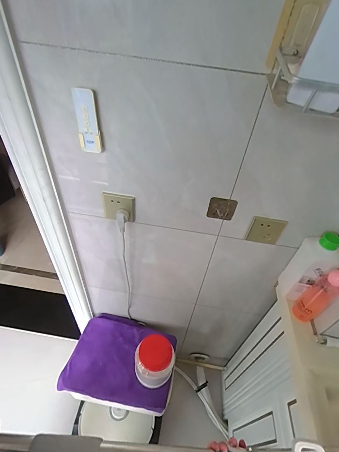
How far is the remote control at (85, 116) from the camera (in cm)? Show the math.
Edge pixels: (82, 88), (92, 153)
Real size across the line of sight: about 14.0 cm
Size in the image = sqrt((92 - 82)^2 + (153 - 88)^2) = 66 px
Focal length: about 240 px
Depth = focal length * real size / size in the image = 240 * 14.0 / 66 = 50.9 cm
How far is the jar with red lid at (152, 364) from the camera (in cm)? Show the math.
Edge pixels: (154, 333), (154, 388)
Real size across the line of sight: about 20.8 cm
Size in the image = 388 - 333 = 55 px
Depth = focal length * real size / size in the image = 240 * 20.8 / 55 = 90.8 cm
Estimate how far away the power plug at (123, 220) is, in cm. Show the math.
Edge pixels: (122, 209), (122, 234)
Real size across the line of sight: about 7.1 cm
Size in the image = 234 - 209 = 25 px
Depth = focal length * real size / size in the image = 240 * 7.1 / 25 = 68.2 cm
